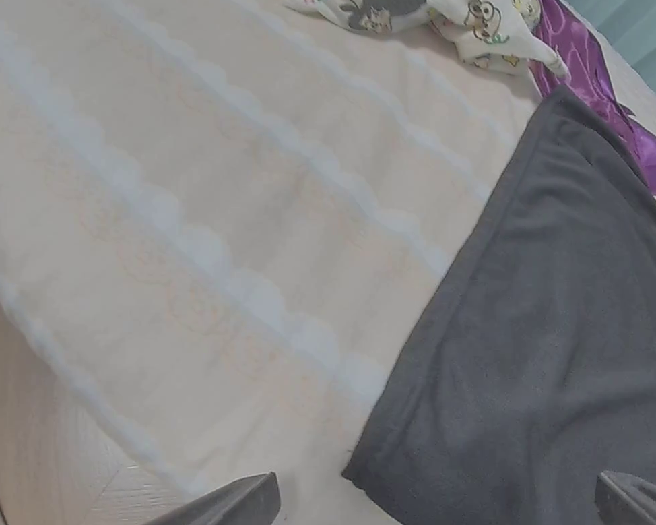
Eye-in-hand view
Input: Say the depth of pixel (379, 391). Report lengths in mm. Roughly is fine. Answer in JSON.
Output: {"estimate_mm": 136}
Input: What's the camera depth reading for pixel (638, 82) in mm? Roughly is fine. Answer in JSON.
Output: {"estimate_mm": 700}
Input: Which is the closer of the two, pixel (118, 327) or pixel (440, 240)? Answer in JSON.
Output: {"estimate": "pixel (118, 327)"}
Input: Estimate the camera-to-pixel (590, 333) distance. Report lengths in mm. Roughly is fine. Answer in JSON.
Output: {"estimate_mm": 174}
